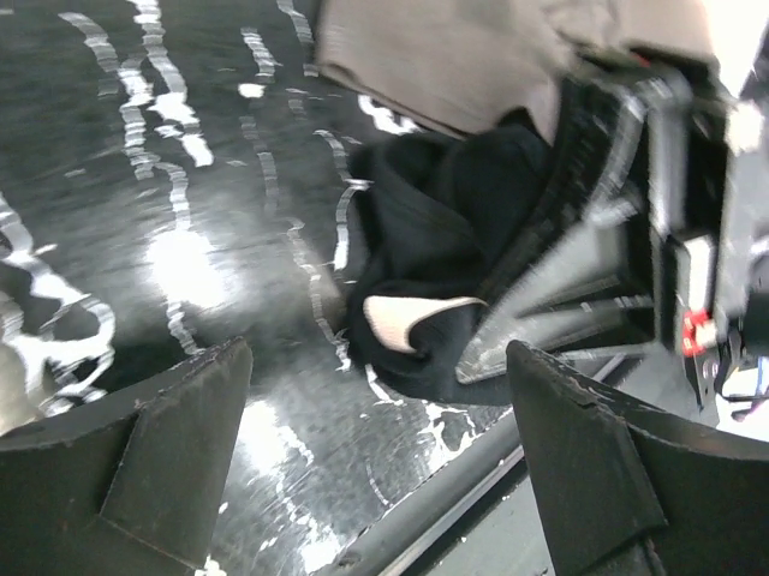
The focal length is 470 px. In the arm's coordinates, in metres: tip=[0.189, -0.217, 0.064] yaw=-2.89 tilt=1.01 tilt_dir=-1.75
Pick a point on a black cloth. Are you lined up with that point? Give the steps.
Black cloth: at (445, 207)
Spot straight below the gripper: (304, 338)
Error right in the image ≈ 0.049 m
Error up in the image ≈ 0.057 m
Image right, in the arm's axes = (cos(yaw), sin(yaw)) = (cos(-2.89), sin(-2.89)) = (-0.969, -0.249)
Image up, in the arm's axes = (-sin(yaw), cos(yaw)) = (0.249, -0.969)
Move = error right × image right + error up × image up = 0.049 × (-0.969, -0.249) + 0.057 × (0.249, -0.969) = (-0.033, -0.067) m
Target = tip + move = (0.189, -0.217) + (-0.033, -0.067) = (0.156, -0.284) m
Distance to move = √((-0.033)² + (-0.067)²) = 0.075 m
Lined up (within 0.02 m)? 0.075 ≥ 0.02, so no
